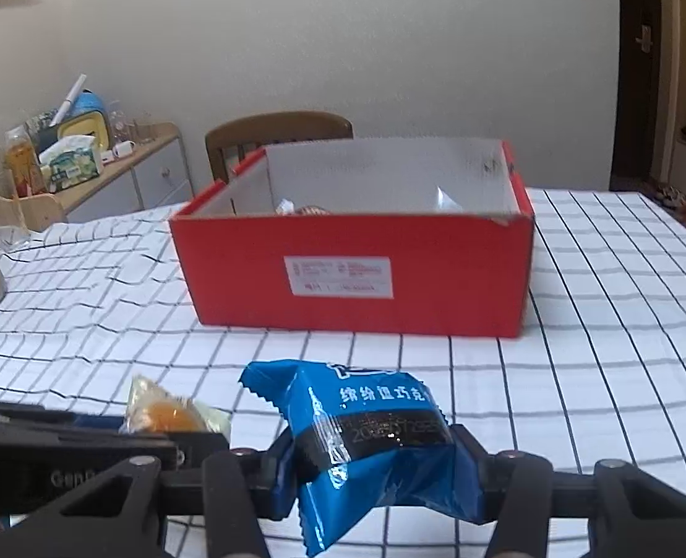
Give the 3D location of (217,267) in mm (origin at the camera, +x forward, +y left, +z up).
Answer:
(357, 100, 10)

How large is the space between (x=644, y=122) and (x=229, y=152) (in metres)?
2.61

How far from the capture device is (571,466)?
0.739ft

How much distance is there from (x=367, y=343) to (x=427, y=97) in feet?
3.23

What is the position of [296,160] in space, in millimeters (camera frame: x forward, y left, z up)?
(509, 53, 135)

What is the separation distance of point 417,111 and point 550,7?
1.562ft

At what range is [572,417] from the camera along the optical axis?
0.845 ft

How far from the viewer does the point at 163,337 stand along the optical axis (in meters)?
0.39

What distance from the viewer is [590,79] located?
1.05 m

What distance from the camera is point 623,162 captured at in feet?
8.41

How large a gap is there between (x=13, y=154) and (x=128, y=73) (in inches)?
22.41

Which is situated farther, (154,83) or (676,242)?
(154,83)

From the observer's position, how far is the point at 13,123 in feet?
3.05

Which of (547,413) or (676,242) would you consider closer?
(547,413)

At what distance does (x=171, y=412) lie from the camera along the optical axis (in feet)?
0.58

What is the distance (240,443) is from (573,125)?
123.6cm

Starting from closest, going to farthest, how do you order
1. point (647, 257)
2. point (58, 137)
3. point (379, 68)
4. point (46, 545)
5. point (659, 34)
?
point (46, 545) → point (647, 257) → point (58, 137) → point (379, 68) → point (659, 34)

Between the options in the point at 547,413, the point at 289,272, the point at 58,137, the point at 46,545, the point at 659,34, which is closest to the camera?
the point at 46,545

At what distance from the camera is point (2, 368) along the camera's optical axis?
1.242 feet

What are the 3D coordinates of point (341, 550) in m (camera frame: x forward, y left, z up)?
(0.205, 0.003, -0.137)

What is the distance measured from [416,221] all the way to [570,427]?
165 millimetres

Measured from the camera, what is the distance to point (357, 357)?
13.27 inches

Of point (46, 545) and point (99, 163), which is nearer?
point (46, 545)
